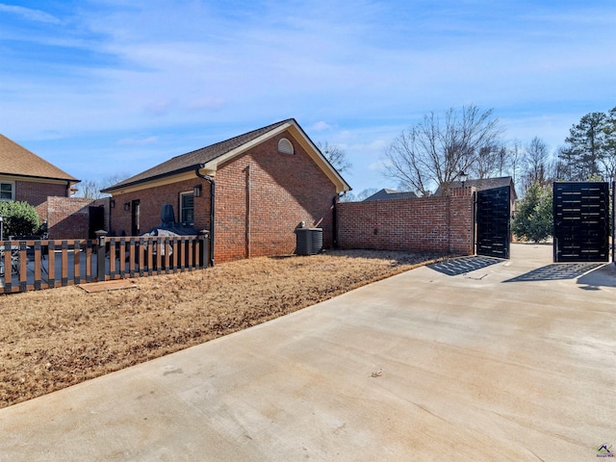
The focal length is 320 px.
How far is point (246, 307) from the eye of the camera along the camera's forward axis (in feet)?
16.6

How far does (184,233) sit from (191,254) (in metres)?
1.57

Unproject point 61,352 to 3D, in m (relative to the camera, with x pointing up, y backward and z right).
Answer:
(-1.28, -3.37, -2.60)

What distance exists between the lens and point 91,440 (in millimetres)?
2016

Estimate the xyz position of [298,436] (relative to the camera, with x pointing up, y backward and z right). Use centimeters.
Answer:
(-129, -201, -6)

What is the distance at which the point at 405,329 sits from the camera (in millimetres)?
3918

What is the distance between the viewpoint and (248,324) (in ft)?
14.0

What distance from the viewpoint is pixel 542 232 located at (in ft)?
50.4

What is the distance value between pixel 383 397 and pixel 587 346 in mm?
2389

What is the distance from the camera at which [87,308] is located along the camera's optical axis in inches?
197

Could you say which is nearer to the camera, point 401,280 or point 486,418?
point 486,418

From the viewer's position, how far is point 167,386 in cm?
271

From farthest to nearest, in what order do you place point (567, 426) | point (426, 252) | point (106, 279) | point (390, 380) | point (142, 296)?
point (426, 252), point (106, 279), point (142, 296), point (390, 380), point (567, 426)

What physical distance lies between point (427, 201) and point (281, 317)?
7.90 metres

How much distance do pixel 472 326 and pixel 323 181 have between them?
32.1 feet

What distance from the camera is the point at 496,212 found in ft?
30.1

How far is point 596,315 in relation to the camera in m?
4.14

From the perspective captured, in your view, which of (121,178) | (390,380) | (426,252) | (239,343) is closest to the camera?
(390,380)

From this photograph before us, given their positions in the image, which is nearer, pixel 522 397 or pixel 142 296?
pixel 522 397

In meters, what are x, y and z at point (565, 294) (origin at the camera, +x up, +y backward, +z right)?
(-1.03, -5.23, 4.21)

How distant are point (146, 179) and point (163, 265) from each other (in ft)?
17.5

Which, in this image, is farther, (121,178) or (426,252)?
(121,178)

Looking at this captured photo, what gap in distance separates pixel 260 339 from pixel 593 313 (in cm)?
436
